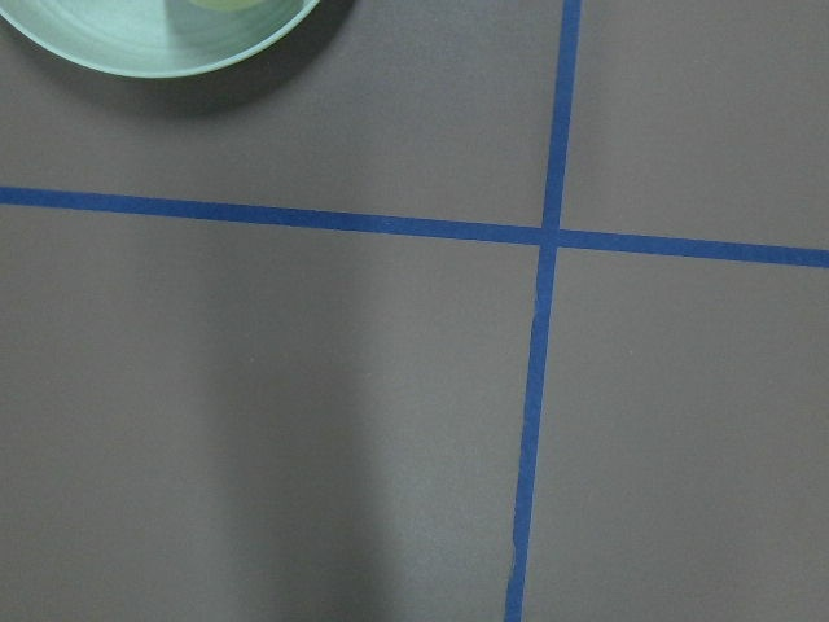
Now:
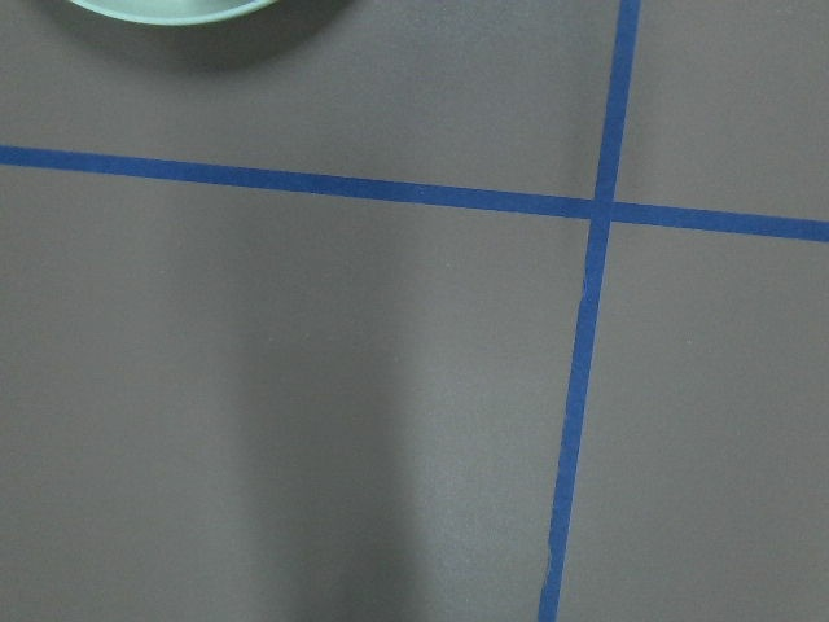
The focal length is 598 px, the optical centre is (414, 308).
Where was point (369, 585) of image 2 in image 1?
[349, 585]
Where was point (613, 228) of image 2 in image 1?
[560, 253]
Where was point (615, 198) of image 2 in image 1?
[561, 226]
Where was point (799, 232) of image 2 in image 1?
[723, 252]
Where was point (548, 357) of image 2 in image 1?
[506, 369]
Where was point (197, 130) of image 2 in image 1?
[181, 171]
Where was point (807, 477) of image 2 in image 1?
[740, 470]
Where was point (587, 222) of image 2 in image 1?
[537, 247]
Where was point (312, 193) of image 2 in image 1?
[288, 227]
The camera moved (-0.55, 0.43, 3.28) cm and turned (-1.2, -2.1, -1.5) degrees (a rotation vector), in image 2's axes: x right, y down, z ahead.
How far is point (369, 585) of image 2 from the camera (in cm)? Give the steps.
Same point in image 1: (349, 585)
Lens distortion: small
With the camera's turn undone = (349, 585) rotated by (1.2, 2.1, 1.5) degrees = (365, 568)
Shift in y = 568 - 585 = -17 px
Pixels from centre = 568 - 308 = 260 px
Depth = (focal length * move down - pixels from centre * move ahead) / shift = (598 * 0.43 - 260 * 3.28) / (-17) = (257.14 - 852.8) / (-17) = -595.66 / (-17) = 35.0 cm
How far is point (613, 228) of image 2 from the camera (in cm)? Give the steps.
Same point in image 1: (560, 253)
Lens distortion: small
With the camera's turn undone = (560, 253) rotated by (1.2, 2.1, 1.5) degrees = (585, 244)
Shift in x = 585 - 613 = -28 px
Pixels from centre = 585 - 414 = 171 px
Depth = (focal length * move right - pixels from centre * move ahead) / shift = (598 * (-0.55) - 171 * 3.28) / (-28) = (-328.9 - 560.88) / (-28) = -889.78 / (-28) = 31.8 cm
